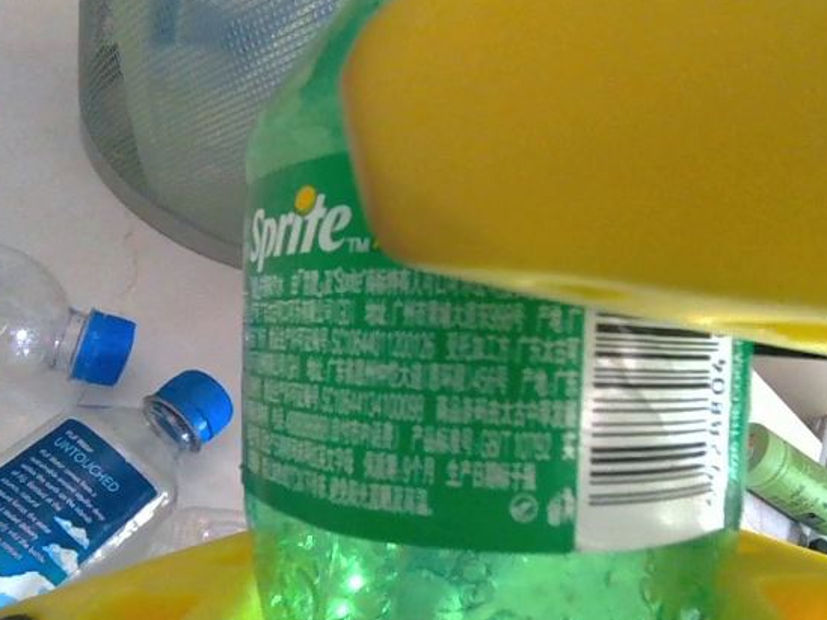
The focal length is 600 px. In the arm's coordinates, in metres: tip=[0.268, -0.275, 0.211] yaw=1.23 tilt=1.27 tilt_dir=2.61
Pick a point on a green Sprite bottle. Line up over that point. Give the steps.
Green Sprite bottle: at (495, 488)
Spot straight below the gripper: (474, 548)
Gap right in the picture ≈ -0.021 m (as if seen from straight overhead; perspective puts the point's pixel right of the landing spot)
Gap up in the picture ≈ -0.013 m (as if seen from straight overhead; perspective puts the point's pixel above the landing spot)
Picture right, in the arm's axes = (cos(yaw), sin(yaw)) = (cos(1.23), sin(1.23)) = (0.334, 0.942)
Picture up, in the arm's axes = (-sin(yaw), cos(yaw)) = (-0.942, 0.334)
Move = gap right * picture right + gap up * picture up = -0.021 * (0.334, 0.942) + (-0.013) * (-0.942, 0.334) = (0.005, -0.024) m
Goal = tip + move = (0.268, -0.275) + (0.005, -0.024) = (0.273, -0.299) m
Distance to move = sqrt(0.005^2 + (-0.024)^2) = 0.025 m
Already lined up (within 0.02 m)? 0.025 >= 0.02, so no
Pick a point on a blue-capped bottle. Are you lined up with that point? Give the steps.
Blue-capped bottle: at (73, 498)
Spot straight below the gripper: (474, 548)
Gap right in the picture ≈ -0.069 m
Gap up in the picture ≈ 0.053 m
Picture right, in the arm's axes = (cos(yaw), sin(yaw)) = (cos(1.23), sin(1.23)) = (0.334, 0.942)
Picture up, in the arm's axes = (-sin(yaw), cos(yaw)) = (-0.942, 0.334)
Move = gap right * picture right + gap up * picture up = -0.069 * (0.334, 0.942) + 0.053 * (-0.942, 0.334) = (-0.073, -0.047) m
Goal = tip + move = (0.268, -0.275) + (-0.073, -0.047) = (0.195, -0.322) m
Distance to move = sqrt((-0.073)^2 + (-0.047)^2) = 0.087 m
Lined up (within 0.02 m)? 0.087 >= 0.02, so no
